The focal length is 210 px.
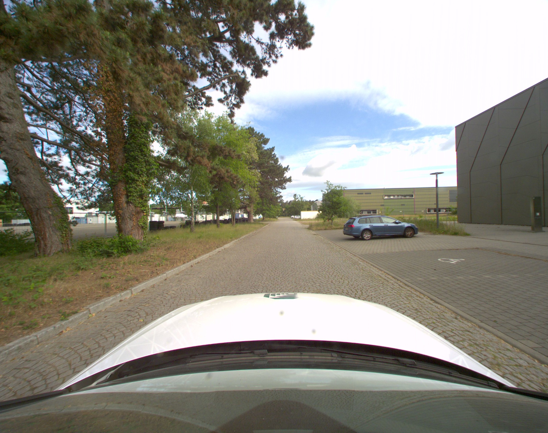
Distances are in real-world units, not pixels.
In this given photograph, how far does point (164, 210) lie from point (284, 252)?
1258 cm

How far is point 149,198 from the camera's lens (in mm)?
7591

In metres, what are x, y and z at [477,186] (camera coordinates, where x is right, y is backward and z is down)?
(18.49, -18.95, -2.60)

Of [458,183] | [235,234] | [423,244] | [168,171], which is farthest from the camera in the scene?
[458,183]

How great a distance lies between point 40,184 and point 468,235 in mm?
19630

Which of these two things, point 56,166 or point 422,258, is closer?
point 422,258

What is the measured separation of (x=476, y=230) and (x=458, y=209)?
8413 mm

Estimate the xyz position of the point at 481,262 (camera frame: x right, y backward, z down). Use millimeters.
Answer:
(6336, -6370, 1432)

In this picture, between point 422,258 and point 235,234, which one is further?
point 235,234

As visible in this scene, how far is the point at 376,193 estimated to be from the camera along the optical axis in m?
74.1

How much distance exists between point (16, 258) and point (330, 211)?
22025 millimetres

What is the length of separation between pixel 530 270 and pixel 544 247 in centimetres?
429

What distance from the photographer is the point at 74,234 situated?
714 cm

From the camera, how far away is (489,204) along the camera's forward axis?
704 inches

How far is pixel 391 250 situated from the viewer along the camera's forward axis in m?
8.76

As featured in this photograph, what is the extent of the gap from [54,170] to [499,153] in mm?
29066

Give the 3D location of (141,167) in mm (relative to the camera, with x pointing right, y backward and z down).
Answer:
(-4908, -7357, -1679)

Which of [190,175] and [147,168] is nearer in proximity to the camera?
[147,168]

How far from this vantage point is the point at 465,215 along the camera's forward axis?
20273 millimetres

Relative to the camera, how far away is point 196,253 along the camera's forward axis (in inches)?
324

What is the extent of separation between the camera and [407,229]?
41.1 ft

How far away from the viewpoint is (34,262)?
220 inches

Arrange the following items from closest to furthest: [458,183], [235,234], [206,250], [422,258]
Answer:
[422,258] → [206,250] → [235,234] → [458,183]
